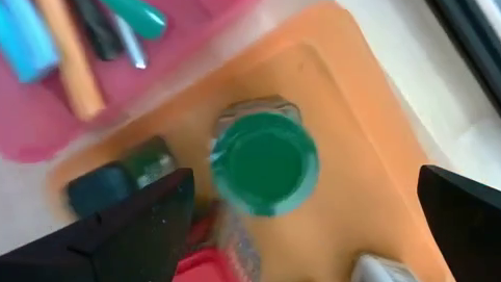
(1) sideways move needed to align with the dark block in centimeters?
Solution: left 9.3
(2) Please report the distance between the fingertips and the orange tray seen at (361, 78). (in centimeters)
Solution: 15.6
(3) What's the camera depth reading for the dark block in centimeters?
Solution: 15.9
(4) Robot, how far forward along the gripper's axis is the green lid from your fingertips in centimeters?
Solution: 2.8
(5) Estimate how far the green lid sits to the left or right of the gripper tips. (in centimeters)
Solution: left 1.9
